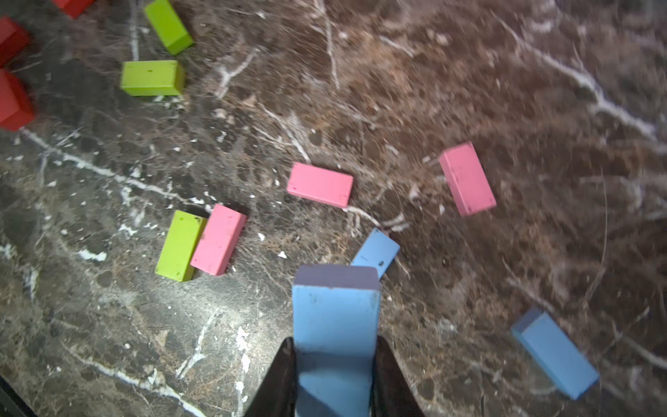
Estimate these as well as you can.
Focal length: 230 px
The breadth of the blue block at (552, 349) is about 3 cm.
